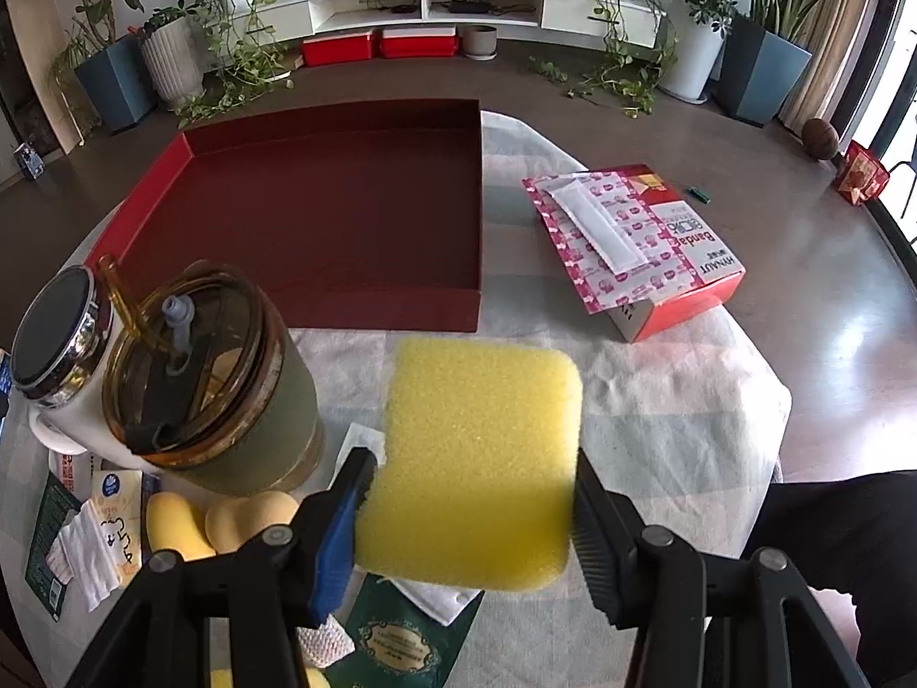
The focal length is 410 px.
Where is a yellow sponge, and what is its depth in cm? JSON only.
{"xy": [484, 458], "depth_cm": 9.7}
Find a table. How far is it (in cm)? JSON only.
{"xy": [666, 410], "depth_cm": 23.9}
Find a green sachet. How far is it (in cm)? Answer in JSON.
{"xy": [396, 660], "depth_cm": 16.1}
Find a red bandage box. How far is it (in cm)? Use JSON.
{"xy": [661, 255], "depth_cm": 24.2}
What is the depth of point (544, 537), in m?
0.089
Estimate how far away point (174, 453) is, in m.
0.117
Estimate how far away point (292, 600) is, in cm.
6.0
